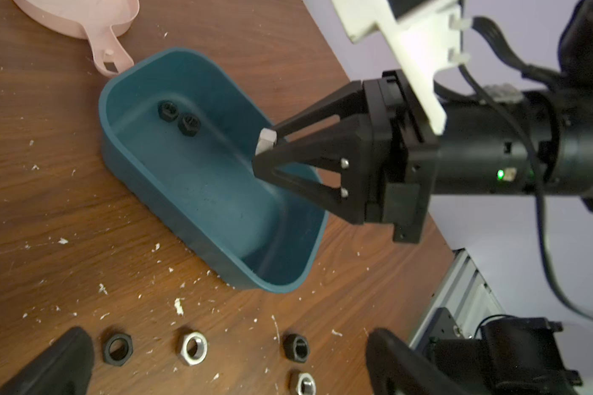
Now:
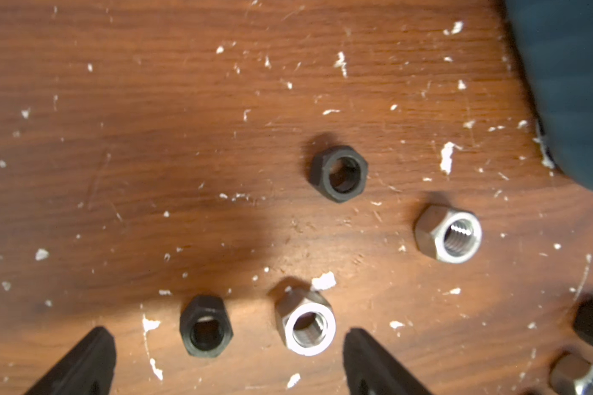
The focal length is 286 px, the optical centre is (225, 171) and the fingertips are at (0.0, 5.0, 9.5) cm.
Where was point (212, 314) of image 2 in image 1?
out of view
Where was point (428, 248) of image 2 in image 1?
[185, 362]
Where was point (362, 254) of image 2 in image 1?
[151, 388]
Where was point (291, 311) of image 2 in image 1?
out of view
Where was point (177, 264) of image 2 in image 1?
out of view
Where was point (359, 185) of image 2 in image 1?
[129, 350]
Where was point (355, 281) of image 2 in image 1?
out of view
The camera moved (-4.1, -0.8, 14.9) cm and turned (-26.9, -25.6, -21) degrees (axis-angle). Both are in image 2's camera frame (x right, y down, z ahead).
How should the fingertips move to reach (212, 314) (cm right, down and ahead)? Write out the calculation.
Match in image 1: out of view, so can't triangulate
Estimated depth ≈ 11.8 cm
Right of the camera ≈ -0.5 cm
Down from the camera ≈ 5.5 cm
Offset = (right, down, depth) - fingertips = (-0.5, 5.5, 11.8) - (0.0, 5.0, 9.5) = (-0.5, 0.5, 2.3) cm
Between the fingers? no
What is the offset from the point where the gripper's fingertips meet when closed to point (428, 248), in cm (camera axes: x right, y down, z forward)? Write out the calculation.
Match in image 1: (185, 362)
Lens distortion: small
Corrected for the turn = (185, 362) rotated by (26.9, 25.6, 21) degrees = (277, 206)
Disparity in x = 277 - 428 = -151 px
Pixels from centre = 277 - 225 = 52 px
Depth = (focal length * move right - pixels from centre * move ahead) / disparity = (286 * (-4.1) - 52 * 14.9) / (-151) = (-1172.6 - 774.8) / (-151) = -1947.4 / (-151) = 12.9 cm
Right of the camera ≈ 9.2 cm
Down from the camera ≈ 3.2 cm
Offset = (right, down, depth) - fingertips = (9.2, 3.2, 12.9) - (0.0, 5.0, 9.5) = (9.2, -1.8, 3.4) cm
Between the fingers? no
